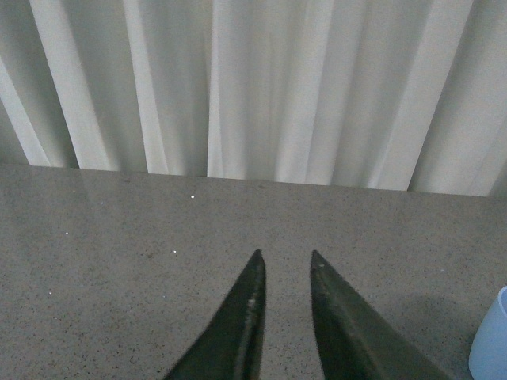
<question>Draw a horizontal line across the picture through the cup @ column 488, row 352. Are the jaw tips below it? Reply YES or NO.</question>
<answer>NO.</answer>
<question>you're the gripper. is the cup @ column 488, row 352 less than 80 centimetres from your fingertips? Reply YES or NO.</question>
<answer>YES.</answer>
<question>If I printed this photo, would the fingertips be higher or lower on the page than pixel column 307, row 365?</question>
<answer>Higher.</answer>
